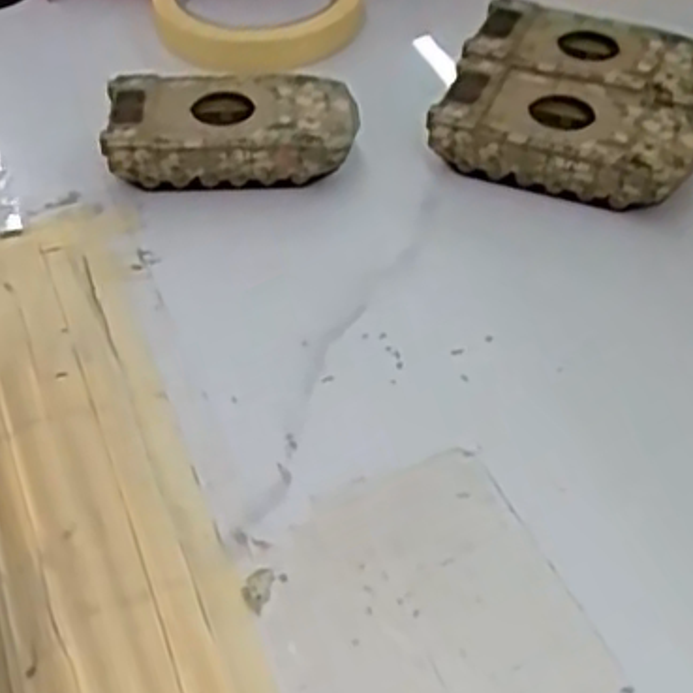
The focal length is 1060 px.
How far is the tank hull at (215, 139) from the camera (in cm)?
42.0
